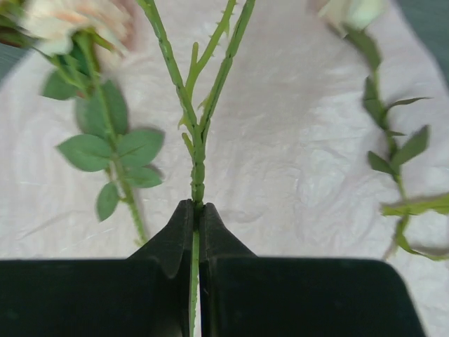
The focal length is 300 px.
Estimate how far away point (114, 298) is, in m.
0.031
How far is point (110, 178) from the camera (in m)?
0.279
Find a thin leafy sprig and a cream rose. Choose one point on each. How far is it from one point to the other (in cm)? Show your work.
Thin leafy sprig: at (446, 203), depth ~ 23.9 cm
Cream rose: at (55, 17), depth ~ 21.6 cm
Difference in the image plane ~ 32.9 cm
Depth difference = 23.9 - 21.6 = 2.3 cm
Straight-line distance = sqrt(difference in the image plane**2 + depth difference**2) = sqrt(32.9**2 + 2.3**2) = 33.0 cm
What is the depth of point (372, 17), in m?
0.196
